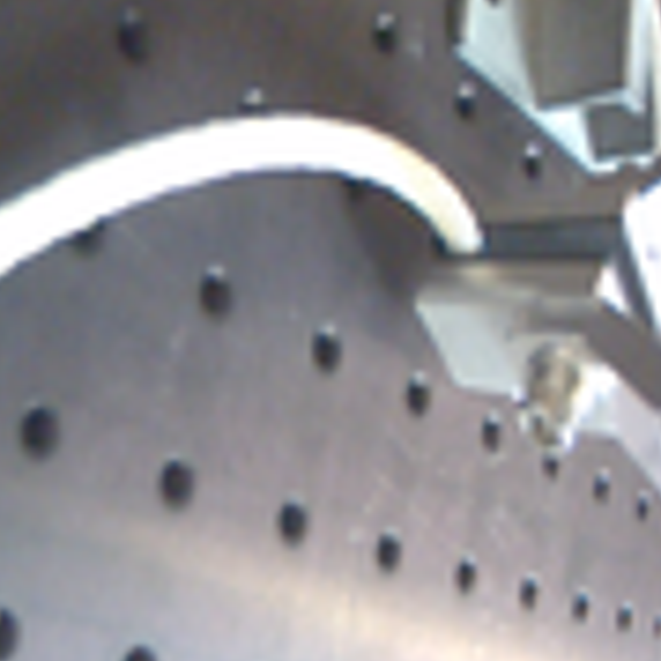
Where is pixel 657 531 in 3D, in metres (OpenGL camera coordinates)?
(0.100, -0.046, -0.223)

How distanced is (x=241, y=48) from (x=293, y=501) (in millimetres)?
62

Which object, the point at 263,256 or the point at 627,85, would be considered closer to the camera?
the point at 263,256

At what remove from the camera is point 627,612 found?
0.22 metres

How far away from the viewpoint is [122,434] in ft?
0.40

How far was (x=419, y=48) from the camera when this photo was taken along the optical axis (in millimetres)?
160

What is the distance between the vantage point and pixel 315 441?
14.4 cm

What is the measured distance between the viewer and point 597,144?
19.2 centimetres

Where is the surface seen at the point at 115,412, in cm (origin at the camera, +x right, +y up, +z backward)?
(-3.4, -1.0, -12.0)

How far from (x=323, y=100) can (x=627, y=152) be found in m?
0.09

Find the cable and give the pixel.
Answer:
(159, 189)

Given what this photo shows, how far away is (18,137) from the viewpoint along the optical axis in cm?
11.0

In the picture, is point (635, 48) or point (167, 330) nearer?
point (167, 330)

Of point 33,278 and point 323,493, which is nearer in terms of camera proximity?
point 33,278

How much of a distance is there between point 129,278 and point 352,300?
46 millimetres

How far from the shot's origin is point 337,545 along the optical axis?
147 mm

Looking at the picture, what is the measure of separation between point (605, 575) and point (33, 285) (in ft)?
0.54

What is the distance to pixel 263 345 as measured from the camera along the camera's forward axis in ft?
0.45
